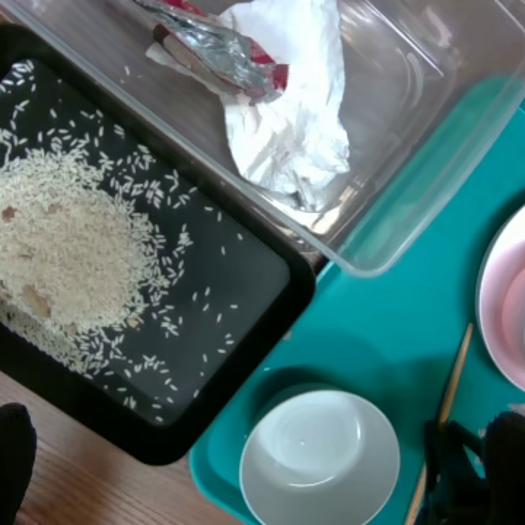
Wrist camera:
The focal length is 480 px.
gripper lateral delta to the shallow black rectangular tray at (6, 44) (cm)	left by 17
lateral correction for the small white cup at (321, 454)	right
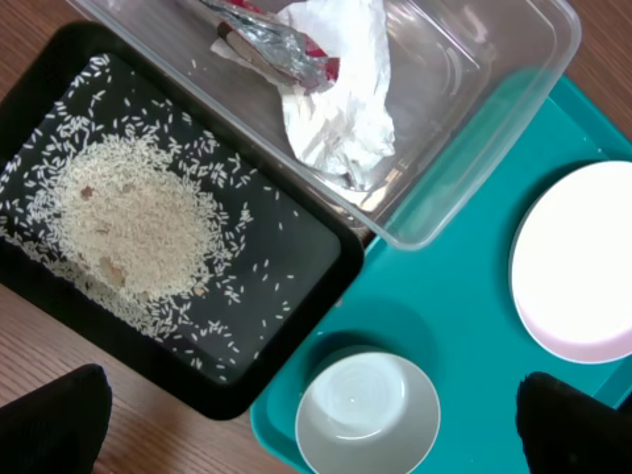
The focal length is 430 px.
gripper lateral delta to the matte black tray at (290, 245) (cm)	left by 2
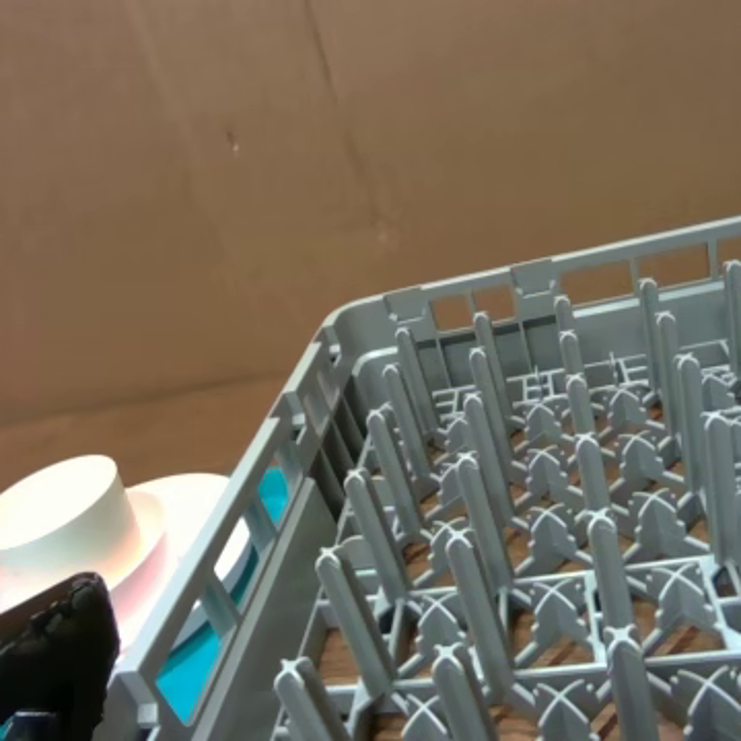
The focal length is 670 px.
gripper lateral delta to the grey dish rack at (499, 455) (cm)	right by 4
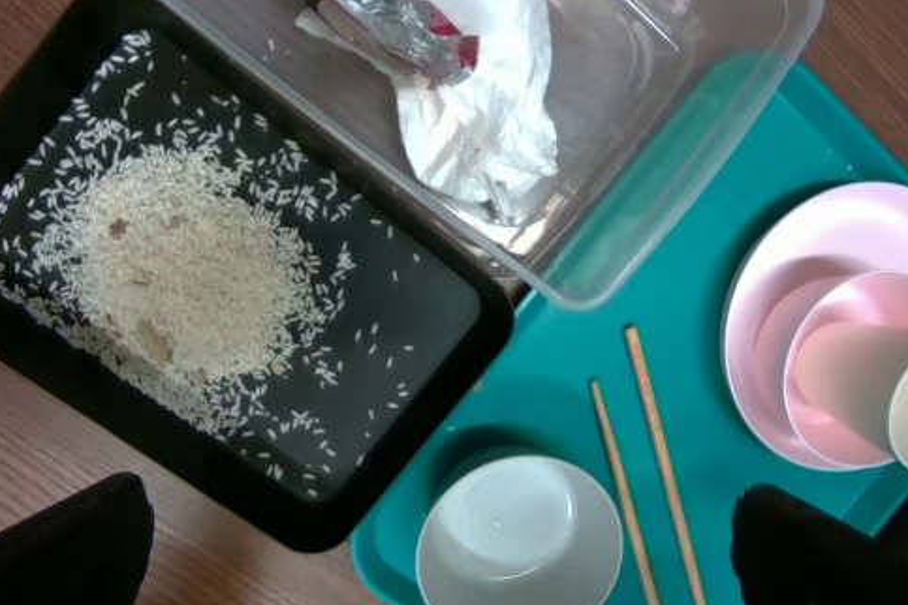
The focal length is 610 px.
gripper lateral delta to the pale pink round plate at (871, 226) (cm)	right by 27
